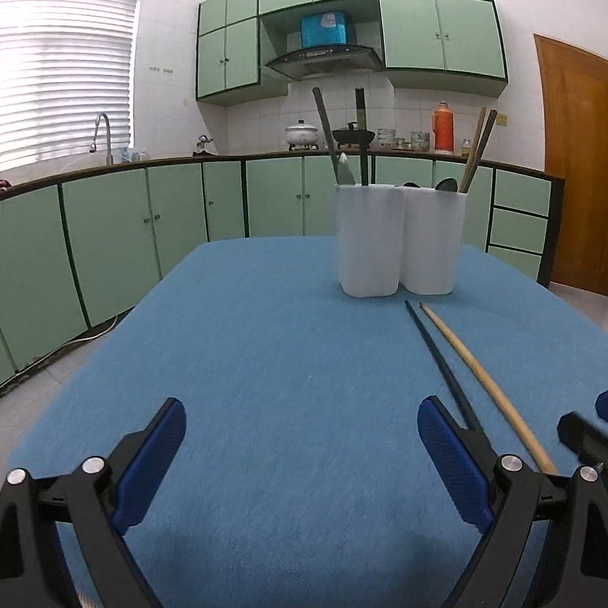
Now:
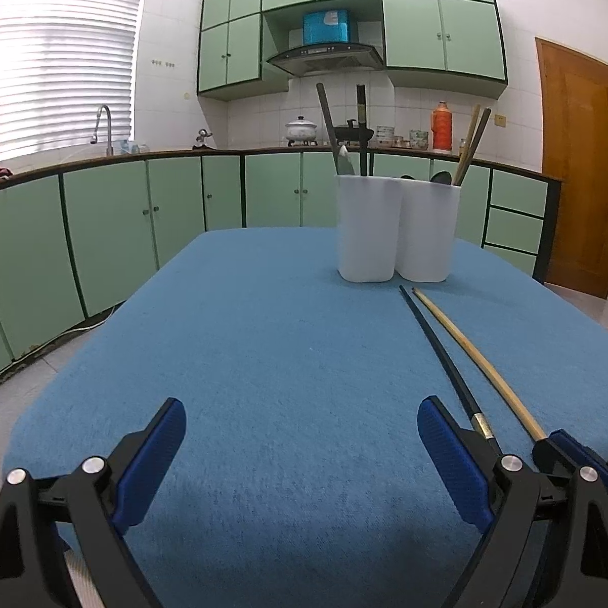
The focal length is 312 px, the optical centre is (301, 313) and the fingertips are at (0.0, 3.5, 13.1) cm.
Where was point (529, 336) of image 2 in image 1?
[537, 350]
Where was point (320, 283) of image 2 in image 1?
[322, 297]
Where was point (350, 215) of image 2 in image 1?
[352, 227]
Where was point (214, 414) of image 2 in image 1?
[215, 422]
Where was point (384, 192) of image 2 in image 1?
[386, 202]
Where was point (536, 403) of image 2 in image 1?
[543, 428]
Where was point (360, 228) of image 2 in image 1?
[363, 240]
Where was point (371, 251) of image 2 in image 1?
[374, 264]
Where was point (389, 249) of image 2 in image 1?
[393, 262]
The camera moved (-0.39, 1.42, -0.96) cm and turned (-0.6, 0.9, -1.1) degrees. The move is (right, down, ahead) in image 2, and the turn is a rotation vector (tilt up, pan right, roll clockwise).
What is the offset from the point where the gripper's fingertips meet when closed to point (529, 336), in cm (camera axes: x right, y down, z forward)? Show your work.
Same point in image 1: (537, 350)
Lens distortion: too large to triangulate
Depth ≈ 24.4 cm
Right of the camera ≈ 22.3 cm
Down from the camera ≈ 2.2 cm
Offset = (right, down, depth) - fingertips = (22.3, 2.2, 24.4) - (0.0, 3.5, 13.1) = (22.3, -1.3, 11.3) cm
If I closed now, would that point be between the fingertips? no
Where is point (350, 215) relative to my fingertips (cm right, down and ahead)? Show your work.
Same point in image 1: (352, 227)
Lens distortion: too large to triangulate
Depth ≈ 32.5 cm
Right of the camera ≈ 5.3 cm
Down from the camera ≈ -10.7 cm
Offset = (right, down, depth) - fingertips = (5.3, -10.7, 32.5) - (0.0, 3.5, 13.1) = (5.3, -14.2, 19.4) cm
If I closed now, would that point be between the fingertips? no
